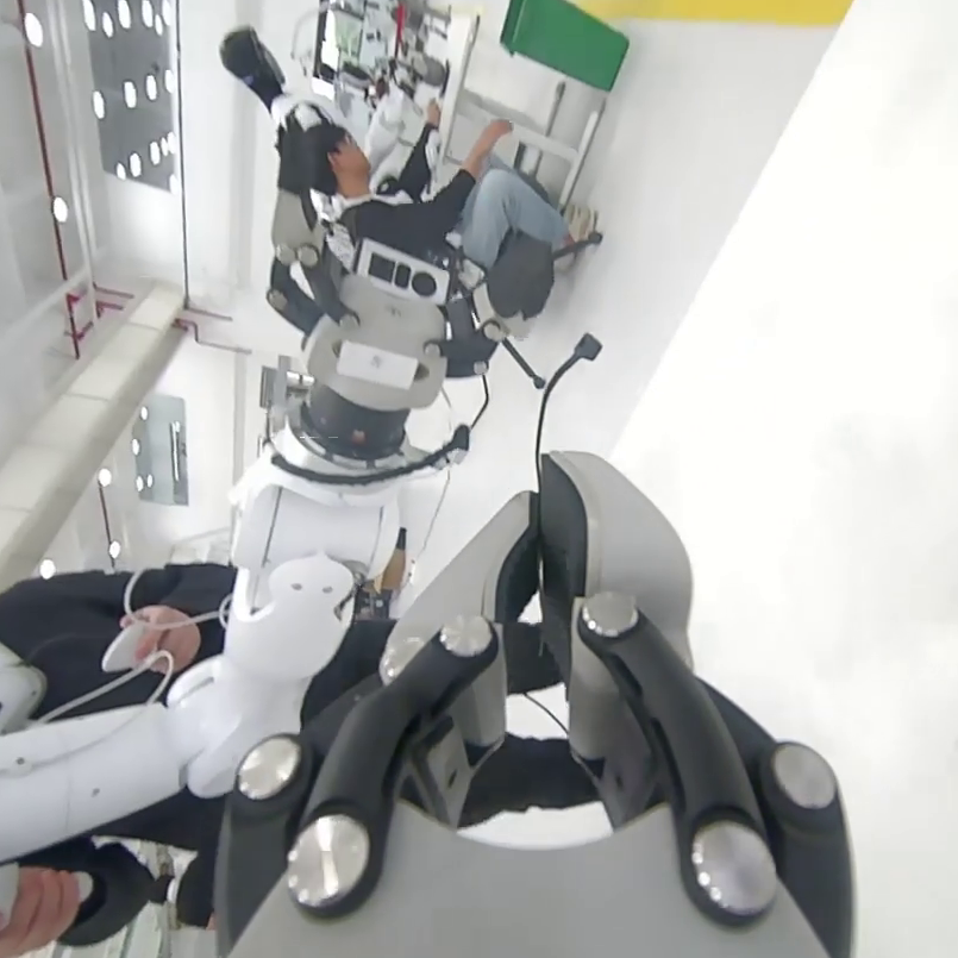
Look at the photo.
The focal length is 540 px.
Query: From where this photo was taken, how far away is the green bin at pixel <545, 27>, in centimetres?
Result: 211.5
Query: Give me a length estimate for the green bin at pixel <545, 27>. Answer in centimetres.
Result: 49.6
